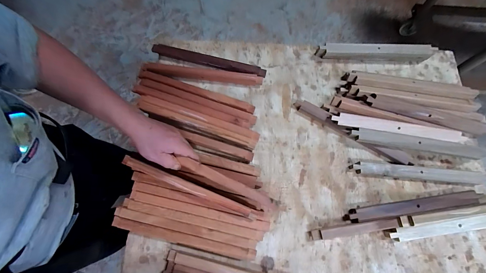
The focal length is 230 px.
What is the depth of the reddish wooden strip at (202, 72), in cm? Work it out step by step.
Edge pixels: (141, 67), (262, 80)
Real size ≈ 32.3 cm
Size in the image = sqrt((262 - 141)^2 + (80 - 67)^2) = 122 px
Distance = focal length * real size / size in the image = 230 * 32.3 / 122 = 60.9 cm
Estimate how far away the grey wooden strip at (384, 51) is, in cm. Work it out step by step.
Edge pixels: (316, 50), (434, 52)
Real size ≈ 32.1 cm
Size in the image = sqrt((434 - 316)^2 + (52 - 50)^2) = 118 px
Distance = focal length * real size / size in the image = 230 * 32.1 / 118 = 62.6 cm
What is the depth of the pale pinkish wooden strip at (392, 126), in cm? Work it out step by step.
Edge pixels: (331, 117), (468, 138)
Real size ≈ 33.2 cm
Size in the image = sqrt((468 - 331)^2 + (138 - 117)^2) = 139 px
Distance = focal length * real size / size in the image = 230 * 33.2 / 139 = 54.9 cm
